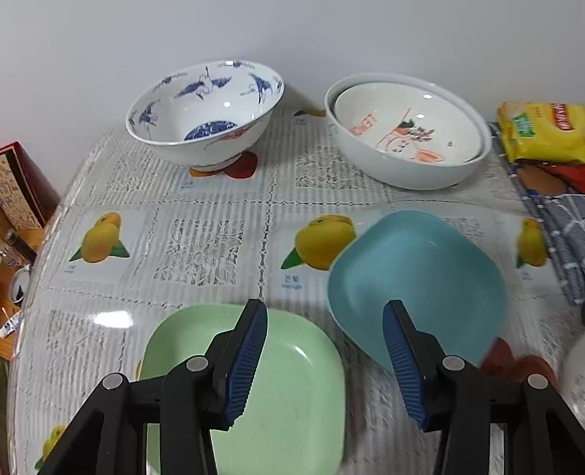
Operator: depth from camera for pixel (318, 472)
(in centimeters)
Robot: 16.0
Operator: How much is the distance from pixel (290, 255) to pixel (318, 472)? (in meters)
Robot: 0.181
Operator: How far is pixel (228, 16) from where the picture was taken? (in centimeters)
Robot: 29.4
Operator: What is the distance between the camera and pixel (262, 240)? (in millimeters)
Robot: 273
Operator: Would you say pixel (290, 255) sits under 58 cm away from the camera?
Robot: Yes.
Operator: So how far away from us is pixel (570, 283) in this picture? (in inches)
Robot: 8.3
